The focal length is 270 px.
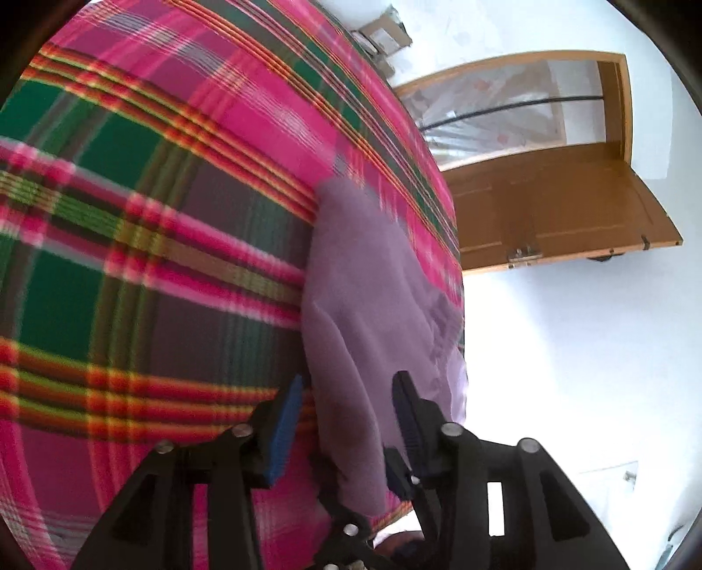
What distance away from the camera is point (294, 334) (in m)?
0.167

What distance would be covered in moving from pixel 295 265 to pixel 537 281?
1.596 metres

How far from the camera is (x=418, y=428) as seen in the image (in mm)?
84

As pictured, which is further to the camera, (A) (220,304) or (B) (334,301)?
(B) (334,301)

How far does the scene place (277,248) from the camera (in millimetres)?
162

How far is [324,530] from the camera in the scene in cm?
15.5

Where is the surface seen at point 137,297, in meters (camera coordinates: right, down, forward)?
(-0.091, -0.004, 0.091)

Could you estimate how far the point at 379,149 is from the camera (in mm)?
317

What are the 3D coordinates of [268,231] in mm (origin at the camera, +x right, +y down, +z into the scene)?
(-49, -47, 157)

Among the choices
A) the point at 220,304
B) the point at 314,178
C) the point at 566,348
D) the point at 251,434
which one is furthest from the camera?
the point at 566,348

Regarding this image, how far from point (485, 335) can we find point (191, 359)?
1.551 meters

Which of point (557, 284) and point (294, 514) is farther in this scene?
point (557, 284)

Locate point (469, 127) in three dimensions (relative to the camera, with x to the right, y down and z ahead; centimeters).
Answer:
(84.0, -125.3, 142.1)

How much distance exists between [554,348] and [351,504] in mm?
1498

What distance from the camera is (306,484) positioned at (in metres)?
0.152

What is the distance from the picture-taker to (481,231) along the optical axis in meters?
1.310

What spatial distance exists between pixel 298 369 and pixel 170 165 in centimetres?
14.2

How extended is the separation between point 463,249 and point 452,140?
0.943 metres

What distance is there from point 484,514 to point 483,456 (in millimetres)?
22

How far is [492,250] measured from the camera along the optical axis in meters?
1.208

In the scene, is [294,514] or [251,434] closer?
[251,434]

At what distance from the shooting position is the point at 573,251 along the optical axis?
91.8 centimetres

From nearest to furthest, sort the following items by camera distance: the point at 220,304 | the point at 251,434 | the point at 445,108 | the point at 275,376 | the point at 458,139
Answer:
the point at 251,434, the point at 220,304, the point at 275,376, the point at 445,108, the point at 458,139
